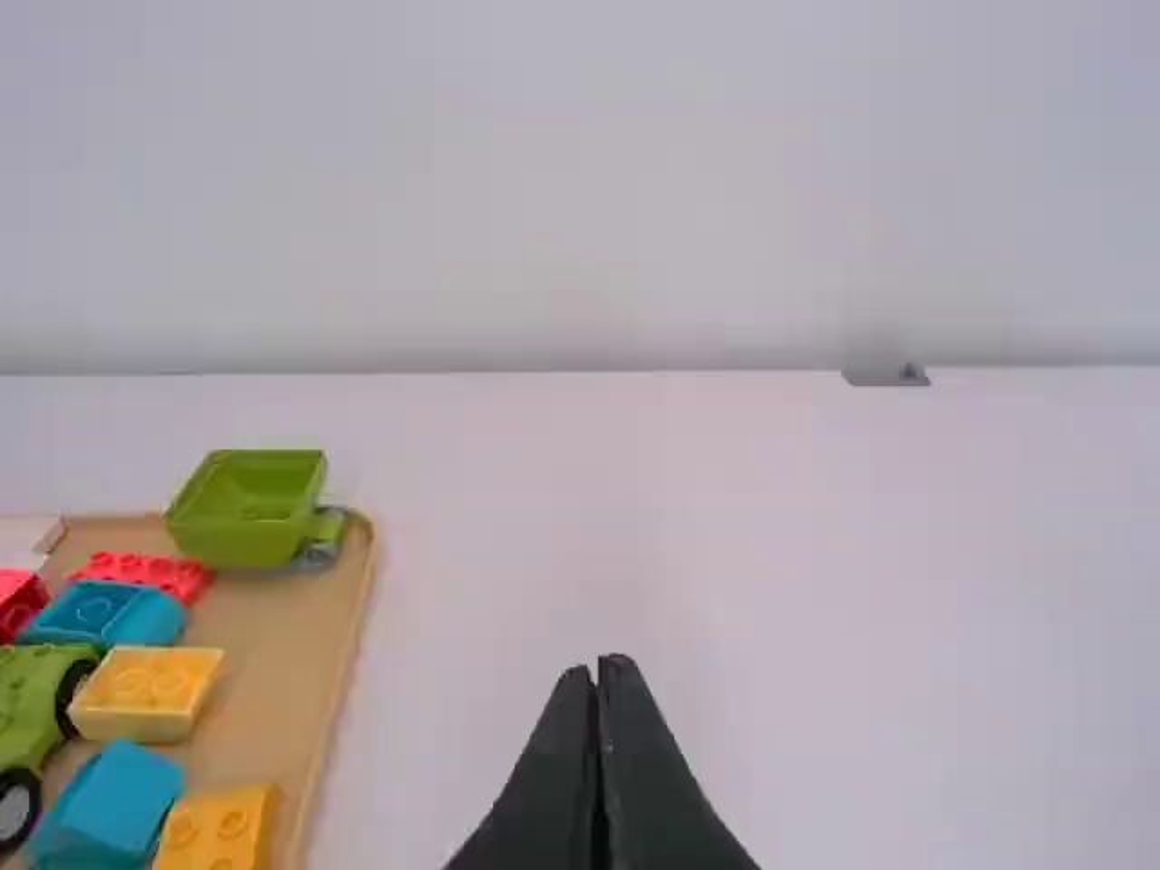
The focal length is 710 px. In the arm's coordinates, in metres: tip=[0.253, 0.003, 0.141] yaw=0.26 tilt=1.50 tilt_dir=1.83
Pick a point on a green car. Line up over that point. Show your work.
Green car: at (42, 678)
Going straight down, the gripper lands: below the image
Gap right in the image ≈ -0.223 m
Gap up in the image ≈ 0.131 m
Image right, in the arm's axes = (cos(yaw), sin(yaw)) = (cos(0.26), sin(0.26)) = (0.966, 0.257)
Image up, in the arm's axes = (-sin(yaw), cos(yaw)) = (-0.257, 0.966)
Move = gap right × image right + gap up × image up = -0.223 × (0.966, 0.257) + 0.131 × (-0.257, 0.966) = (-0.249, 0.069) m
Target = tip + move = (0.253, 0.003) + (-0.249, 0.069) = (0.004, 0.072) m
Distance to move = √((-0.249)² + 0.069²) = 0.258 m
Lined up to begin with (within 0.02 m)? 0.258 ≥ 0.02, so no
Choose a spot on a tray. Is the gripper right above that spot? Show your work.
Tray: at (283, 629)
Going straight down, the gripper lands: below the image
Gap right in the image ≈ -0.151 m
Gap up in the image ≈ 0.183 m
Image right, in the arm's axes = (cos(yaw), sin(yaw)) = (cos(0.26), sin(0.26)) = (0.966, 0.257)
Image up, in the arm's axes = (-sin(yaw), cos(yaw)) = (-0.257, 0.966)
Move = gap right × image right + gap up × image up = -0.151 × (0.966, 0.257) + 0.183 × (-0.257, 0.966) = (-0.193, 0.138) m
Target = tip + move = (0.253, 0.003) + (-0.193, 0.138) = (0.060, 0.141) m
Distance to move = √((-0.193)² + 0.138²) = 0.237 m
Lined up (within 0.02 m)? 0.237 ≥ 0.02, so no
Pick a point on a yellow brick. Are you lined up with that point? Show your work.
Yellow brick: at (147, 693)
Going straight down, the gripper lands: below the image
Gap right in the image ≈ -0.182 m
Gap up in the image ≈ 0.129 m
Image right, in the arm's axes = (cos(yaw), sin(yaw)) = (cos(0.26), sin(0.26)) = (0.966, 0.257)
Image up, in the arm's axes = (-sin(yaw), cos(yaw)) = (-0.257, 0.966)
Move = gap right × image right + gap up × image up = -0.182 × (0.966, 0.257) + 0.129 × (-0.257, 0.966) = (-0.209, 0.078) m
Target = tip + move = (0.253, 0.003) + (-0.209, 0.078) = (0.044, 0.081) m
Distance to move = √((-0.209)² + 0.078²) = 0.223 m
Lined up (within 0.02 m)? 0.223 ≥ 0.02, so no
